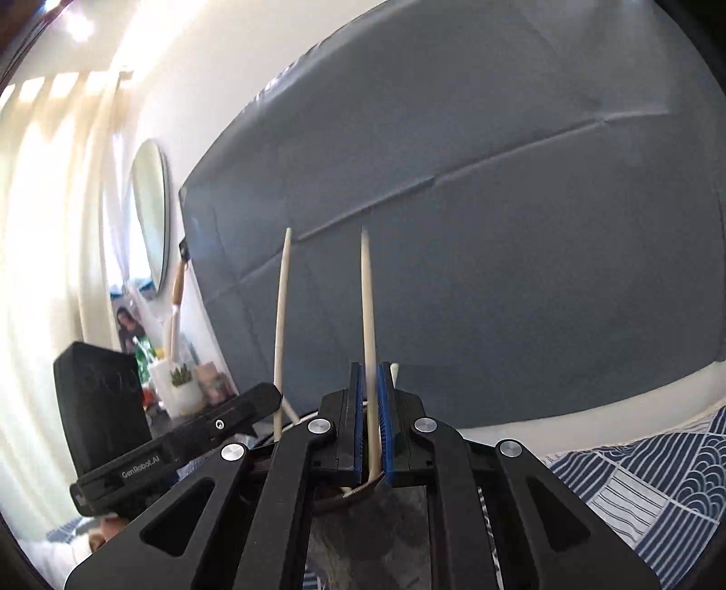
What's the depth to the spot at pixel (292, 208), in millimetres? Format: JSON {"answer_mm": 381}
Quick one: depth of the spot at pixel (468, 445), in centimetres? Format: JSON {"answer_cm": 7.0}
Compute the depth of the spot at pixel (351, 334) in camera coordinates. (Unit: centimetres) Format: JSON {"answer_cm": 38.3}
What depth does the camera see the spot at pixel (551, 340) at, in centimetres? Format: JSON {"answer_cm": 25.0}
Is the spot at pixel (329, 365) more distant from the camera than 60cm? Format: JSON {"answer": false}
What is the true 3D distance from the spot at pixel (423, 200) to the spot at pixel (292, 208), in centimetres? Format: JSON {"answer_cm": 19.4}
